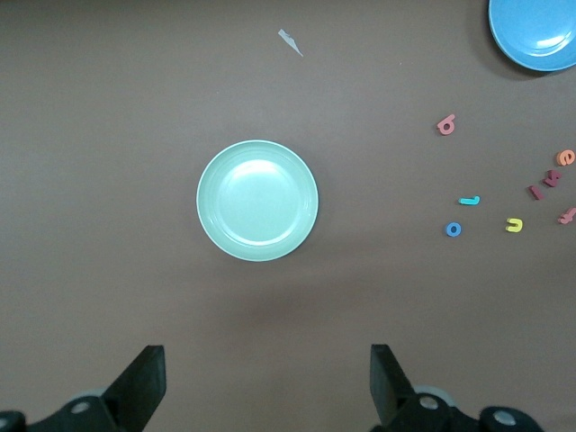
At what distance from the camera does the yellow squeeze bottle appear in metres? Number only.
No yellow squeeze bottle in this image.
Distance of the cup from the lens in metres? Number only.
Not in the image.
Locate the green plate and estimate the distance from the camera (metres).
(x=258, y=202), 0.587 m
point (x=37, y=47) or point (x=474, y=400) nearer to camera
point (x=37, y=47)
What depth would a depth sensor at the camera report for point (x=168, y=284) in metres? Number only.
0.607
